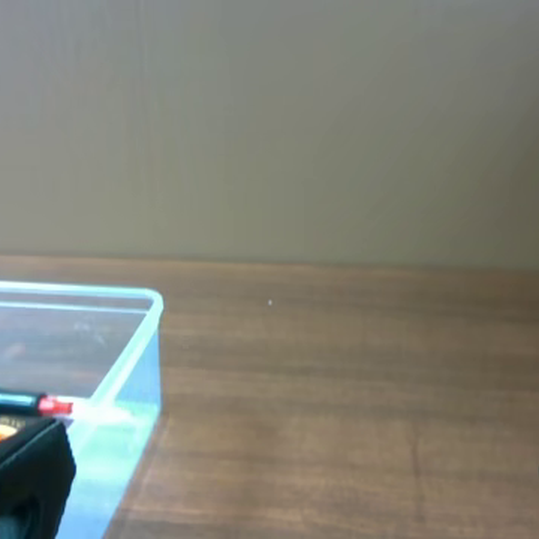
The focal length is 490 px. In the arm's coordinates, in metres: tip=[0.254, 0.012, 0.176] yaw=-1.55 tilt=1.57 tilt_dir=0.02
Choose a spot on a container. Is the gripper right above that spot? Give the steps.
Container: at (59, 339)
Where the gripper would land: below the image
Offset right in the image ≈ -0.184 m
Offset up in the image ≈ 0.232 m
Image right, in the arm's axes = (cos(yaw), sin(yaw)) = (cos(-1.55), sin(-1.55)) = (0.021, -1.000)
Image up, in the arm's axes = (-sin(yaw), cos(yaw)) = (1.000, 0.021)
Move = offset right * image right + offset up * image up = -0.184 * (0.021, -1.000) + 0.232 * (1.000, 0.021) = (0.228, 0.189) m
New position = tip + move = (0.254, 0.012) + (0.228, 0.189) = (0.482, 0.201) m
Length of the move = sqrt(0.228^2 + 0.189^2) = 0.296 m
Lined up (within 0.02 m)? 0.296 >= 0.02, so no
